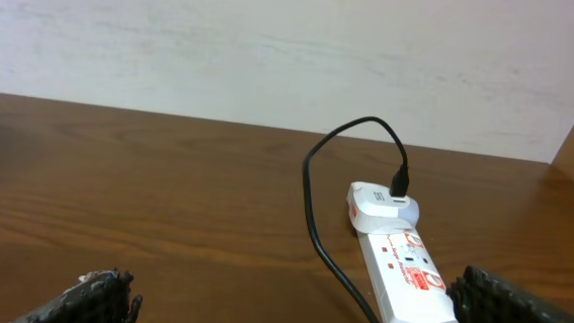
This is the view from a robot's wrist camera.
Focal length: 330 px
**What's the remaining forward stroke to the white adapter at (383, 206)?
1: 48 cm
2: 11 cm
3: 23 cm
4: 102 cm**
3: 23 cm

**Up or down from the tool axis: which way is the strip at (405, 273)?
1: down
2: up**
1: down

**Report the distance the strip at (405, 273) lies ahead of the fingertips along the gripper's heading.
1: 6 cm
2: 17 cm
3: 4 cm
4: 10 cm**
2: 17 cm

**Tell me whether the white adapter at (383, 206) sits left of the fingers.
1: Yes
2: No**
2: No

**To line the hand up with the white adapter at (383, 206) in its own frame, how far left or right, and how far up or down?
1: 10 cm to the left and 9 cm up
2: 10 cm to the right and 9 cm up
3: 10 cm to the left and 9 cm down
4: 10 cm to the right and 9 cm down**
4: 10 cm to the right and 9 cm down

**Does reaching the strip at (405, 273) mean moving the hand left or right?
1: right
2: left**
1: right

